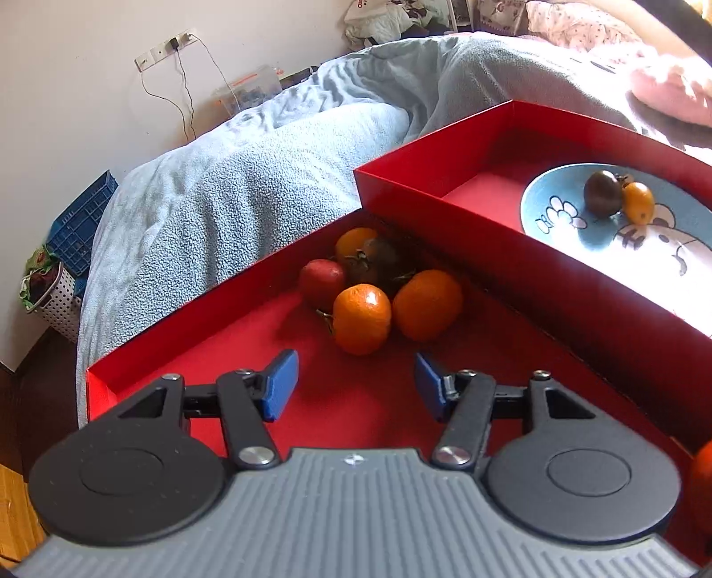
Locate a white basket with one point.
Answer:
[51, 293]

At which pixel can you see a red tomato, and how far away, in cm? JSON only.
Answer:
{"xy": [321, 281], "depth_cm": 20.1}

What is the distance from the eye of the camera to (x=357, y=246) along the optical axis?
0.21 meters

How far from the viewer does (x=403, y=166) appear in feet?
0.82

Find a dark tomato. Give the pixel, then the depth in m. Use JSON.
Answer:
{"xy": [377, 261], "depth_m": 0.195}

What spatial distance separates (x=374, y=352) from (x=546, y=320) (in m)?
0.10

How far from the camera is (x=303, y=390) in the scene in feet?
0.59

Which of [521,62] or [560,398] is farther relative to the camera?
[521,62]

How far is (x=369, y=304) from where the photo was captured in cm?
17.2

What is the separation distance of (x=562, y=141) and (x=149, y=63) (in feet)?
5.95

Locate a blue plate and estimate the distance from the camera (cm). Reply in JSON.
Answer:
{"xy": [574, 222], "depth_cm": 22.6}

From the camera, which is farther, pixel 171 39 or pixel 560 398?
pixel 171 39

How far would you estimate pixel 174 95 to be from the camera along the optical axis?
135.3cm

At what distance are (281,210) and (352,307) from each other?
0.15 metres

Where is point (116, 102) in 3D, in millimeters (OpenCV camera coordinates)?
(-1203, -897, 1171)

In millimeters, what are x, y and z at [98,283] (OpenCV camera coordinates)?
(-492, 8, 498)

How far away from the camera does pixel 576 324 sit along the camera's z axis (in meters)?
0.14

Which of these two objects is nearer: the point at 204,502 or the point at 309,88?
the point at 204,502

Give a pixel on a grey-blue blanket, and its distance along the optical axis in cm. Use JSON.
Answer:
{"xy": [232, 187], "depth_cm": 28.0}

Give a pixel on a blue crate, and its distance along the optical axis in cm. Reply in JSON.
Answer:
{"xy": [82, 222], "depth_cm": 113.3}

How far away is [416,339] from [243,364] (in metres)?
0.11

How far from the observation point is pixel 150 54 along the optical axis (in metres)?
1.15

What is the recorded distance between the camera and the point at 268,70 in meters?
1.42
